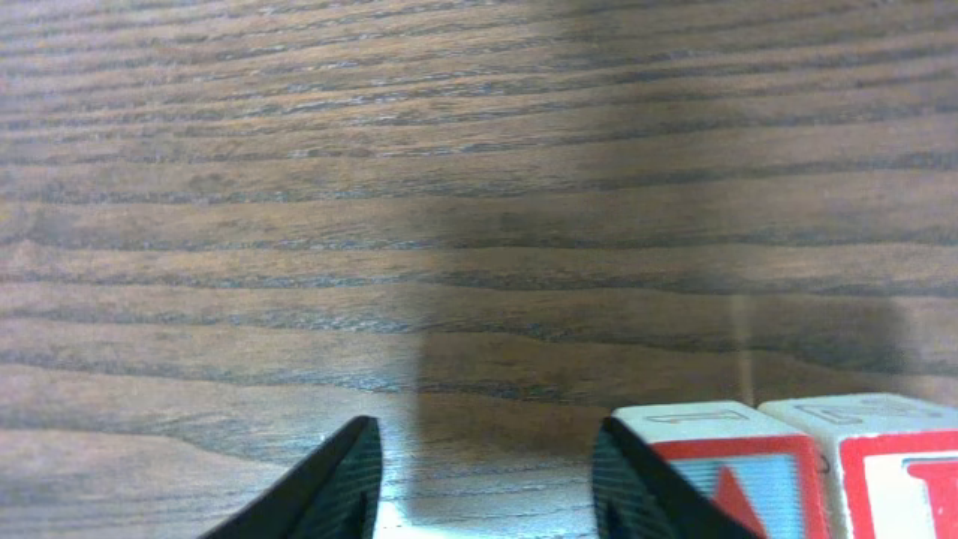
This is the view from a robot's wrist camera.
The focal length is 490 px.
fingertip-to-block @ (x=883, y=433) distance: 7 centimetres.
